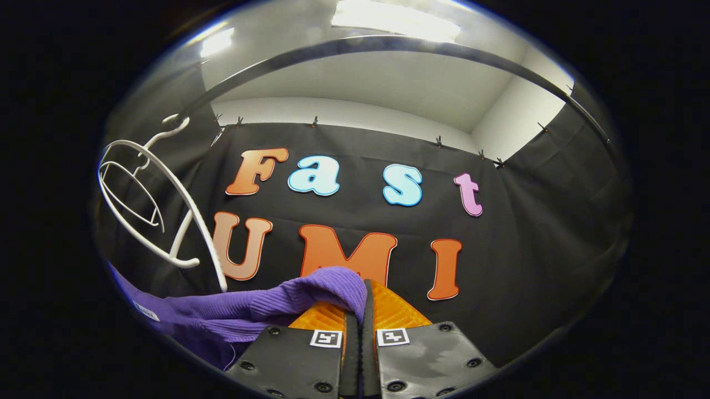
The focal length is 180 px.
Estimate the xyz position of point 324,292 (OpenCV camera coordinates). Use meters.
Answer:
(-0.019, 0.061, 0.093)

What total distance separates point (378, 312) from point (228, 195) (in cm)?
50.2

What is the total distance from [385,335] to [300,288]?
59 mm

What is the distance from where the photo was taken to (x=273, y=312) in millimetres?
80

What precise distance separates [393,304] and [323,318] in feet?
0.14

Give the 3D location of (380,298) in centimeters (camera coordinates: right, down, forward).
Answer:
(1.5, 6.9, 9.8)

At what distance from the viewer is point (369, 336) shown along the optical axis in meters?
0.06

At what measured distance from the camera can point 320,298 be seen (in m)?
0.09

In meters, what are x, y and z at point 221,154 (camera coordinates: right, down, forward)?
(-0.423, -0.176, 0.419)

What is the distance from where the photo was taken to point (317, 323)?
70mm

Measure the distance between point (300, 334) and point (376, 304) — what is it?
0.168ft

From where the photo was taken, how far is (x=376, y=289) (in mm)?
111

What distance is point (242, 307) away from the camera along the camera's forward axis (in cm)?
8.3

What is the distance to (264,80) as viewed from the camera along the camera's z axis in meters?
1.11

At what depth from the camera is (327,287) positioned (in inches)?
3.55

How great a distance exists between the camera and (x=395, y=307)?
0.09 m
